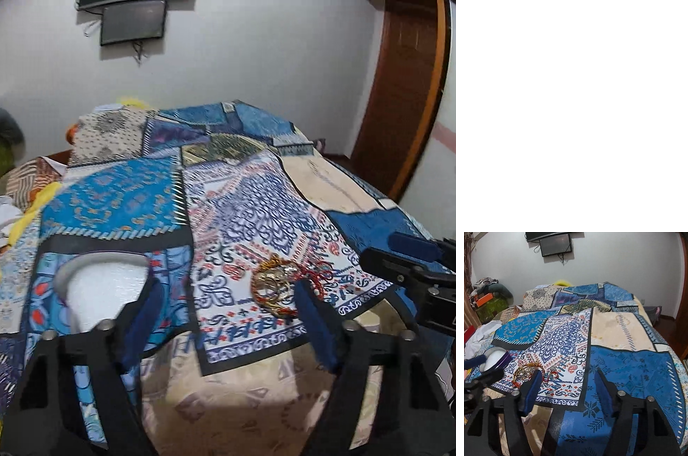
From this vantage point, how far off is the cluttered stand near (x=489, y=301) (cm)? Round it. 109
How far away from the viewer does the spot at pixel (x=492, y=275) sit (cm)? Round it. 113
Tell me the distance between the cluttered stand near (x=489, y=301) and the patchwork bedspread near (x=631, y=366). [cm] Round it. 177
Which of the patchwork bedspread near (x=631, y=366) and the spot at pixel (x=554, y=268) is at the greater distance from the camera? spot at pixel (x=554, y=268)
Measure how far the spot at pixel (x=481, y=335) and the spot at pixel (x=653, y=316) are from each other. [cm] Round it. 196
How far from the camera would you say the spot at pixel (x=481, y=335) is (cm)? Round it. 61
